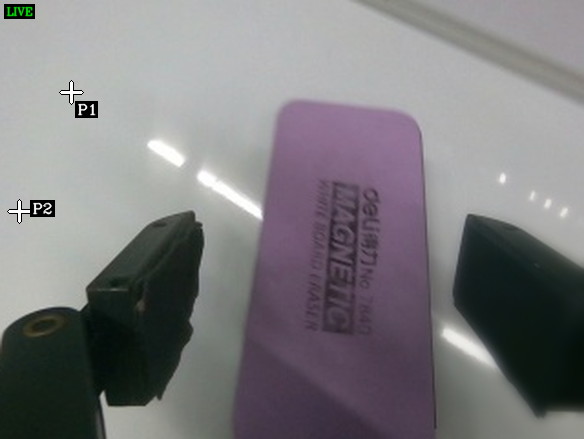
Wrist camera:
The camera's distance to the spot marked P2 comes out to 14.6 cm.
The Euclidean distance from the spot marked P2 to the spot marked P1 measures 5.8 cm.
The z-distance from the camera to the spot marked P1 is 17.1 cm.
